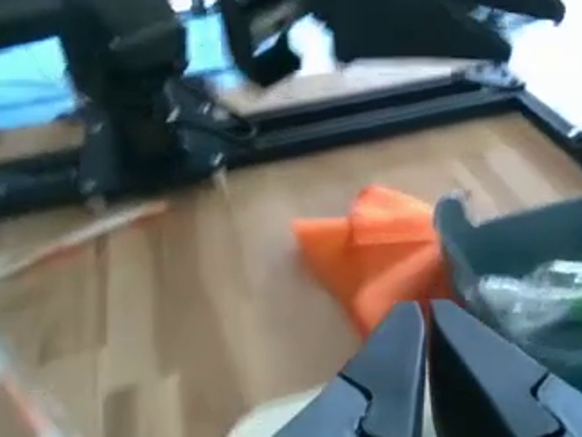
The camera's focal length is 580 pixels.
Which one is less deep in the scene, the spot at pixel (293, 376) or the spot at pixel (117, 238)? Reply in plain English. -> The spot at pixel (293, 376) is closest.
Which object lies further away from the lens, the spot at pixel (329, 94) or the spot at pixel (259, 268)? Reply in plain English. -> The more distant is the spot at pixel (329, 94).
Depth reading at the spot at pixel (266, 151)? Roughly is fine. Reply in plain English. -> Depth: 0.56m.
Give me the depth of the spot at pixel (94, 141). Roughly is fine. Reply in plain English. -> The camera is 0.58m from the spot at pixel (94, 141).
